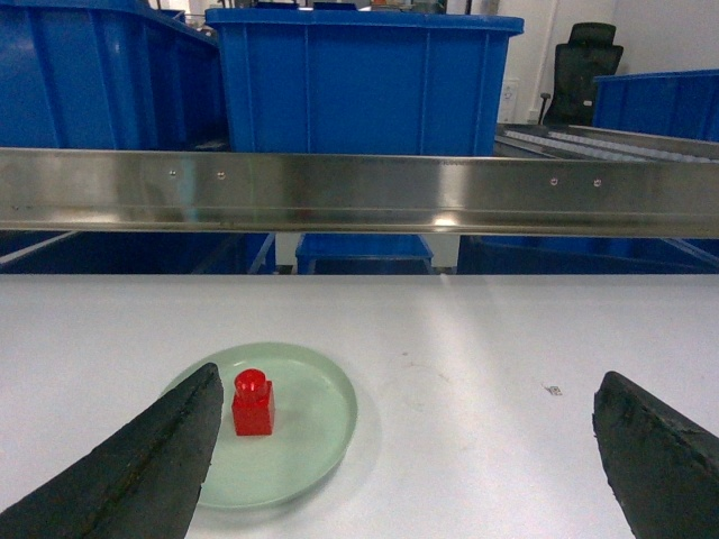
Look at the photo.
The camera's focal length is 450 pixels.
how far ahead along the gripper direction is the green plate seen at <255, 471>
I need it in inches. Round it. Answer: 6in
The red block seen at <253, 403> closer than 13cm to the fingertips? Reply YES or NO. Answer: NO
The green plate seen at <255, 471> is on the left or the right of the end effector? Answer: left
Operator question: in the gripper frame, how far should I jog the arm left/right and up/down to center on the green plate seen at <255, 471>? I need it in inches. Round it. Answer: left by 4in, down by 10in
